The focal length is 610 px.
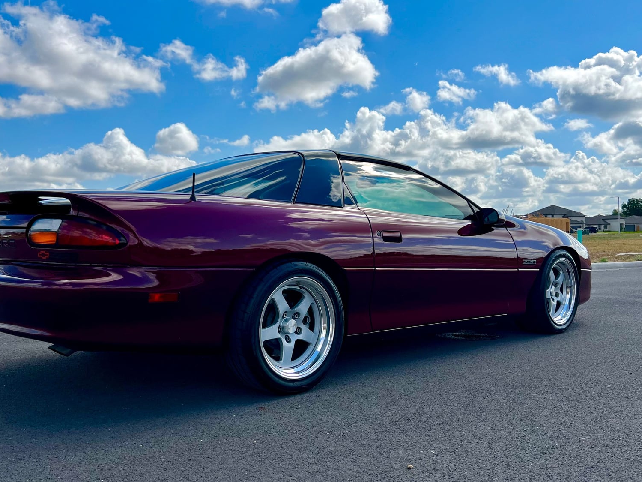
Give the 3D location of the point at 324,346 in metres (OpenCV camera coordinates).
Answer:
(0.02, 0.58, 3.33)

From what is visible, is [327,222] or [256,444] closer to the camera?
[256,444]

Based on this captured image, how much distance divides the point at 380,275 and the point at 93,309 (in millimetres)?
1616

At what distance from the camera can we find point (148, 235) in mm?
2759

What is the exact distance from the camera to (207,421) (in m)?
2.75

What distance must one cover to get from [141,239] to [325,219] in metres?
1.05

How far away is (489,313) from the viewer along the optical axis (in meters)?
4.42

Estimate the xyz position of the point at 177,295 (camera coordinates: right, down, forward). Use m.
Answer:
(-0.66, 0.25, 2.81)

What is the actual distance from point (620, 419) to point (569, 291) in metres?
2.49

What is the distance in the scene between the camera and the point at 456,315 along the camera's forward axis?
13.6ft

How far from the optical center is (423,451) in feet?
7.95

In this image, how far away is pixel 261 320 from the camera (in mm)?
3017

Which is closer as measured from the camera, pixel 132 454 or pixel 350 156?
pixel 132 454

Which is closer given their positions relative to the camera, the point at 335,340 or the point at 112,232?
the point at 112,232

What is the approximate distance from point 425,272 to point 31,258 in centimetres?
224

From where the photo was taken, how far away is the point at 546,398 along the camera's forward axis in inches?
125

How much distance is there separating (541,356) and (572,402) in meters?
1.09

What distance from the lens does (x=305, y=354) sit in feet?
10.8

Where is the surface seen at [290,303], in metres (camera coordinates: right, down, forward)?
(-0.17, 0.34, 3.33)

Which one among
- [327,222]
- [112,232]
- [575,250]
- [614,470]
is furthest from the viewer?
[575,250]

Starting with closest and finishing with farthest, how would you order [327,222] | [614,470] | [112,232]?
[614,470]
[112,232]
[327,222]

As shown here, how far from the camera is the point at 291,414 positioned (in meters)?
2.87

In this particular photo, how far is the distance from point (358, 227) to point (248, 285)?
803mm
